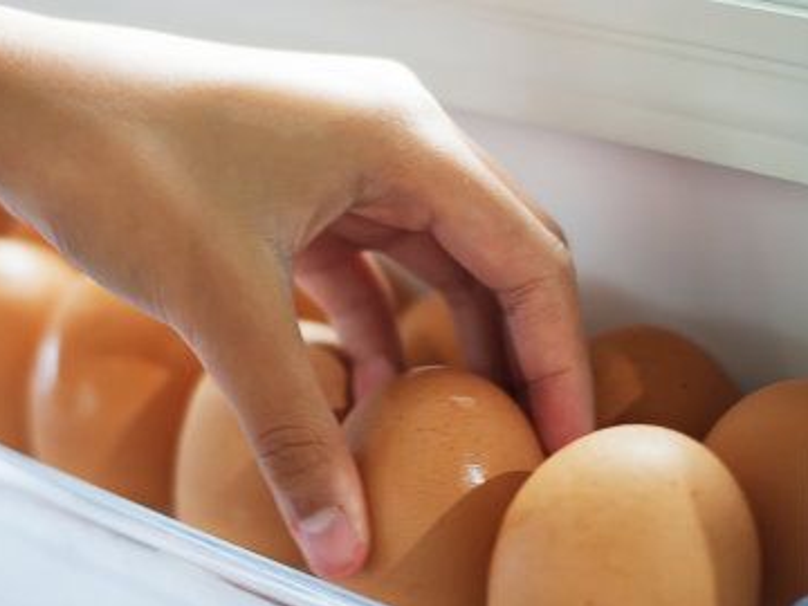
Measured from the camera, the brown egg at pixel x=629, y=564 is 420 millimeters away.
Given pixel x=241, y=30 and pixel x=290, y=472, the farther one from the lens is pixel x=241, y=30.
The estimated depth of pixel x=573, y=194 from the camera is 521 millimeters.
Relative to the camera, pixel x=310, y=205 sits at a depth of 464 millimeters.
